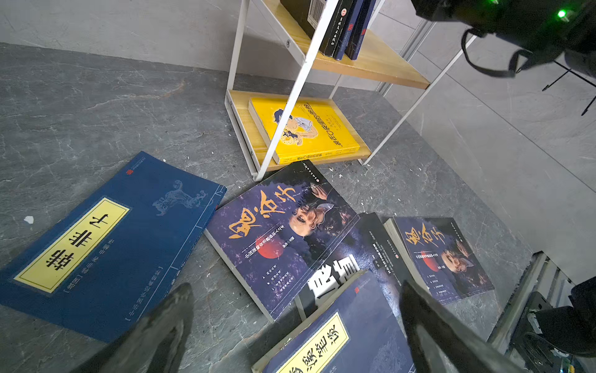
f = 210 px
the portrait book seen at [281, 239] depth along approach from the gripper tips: 158mm.
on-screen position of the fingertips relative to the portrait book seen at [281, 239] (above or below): Below.
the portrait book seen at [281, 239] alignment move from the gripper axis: Left by 23mm, then down by 110mm.
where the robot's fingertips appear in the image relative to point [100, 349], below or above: Above.
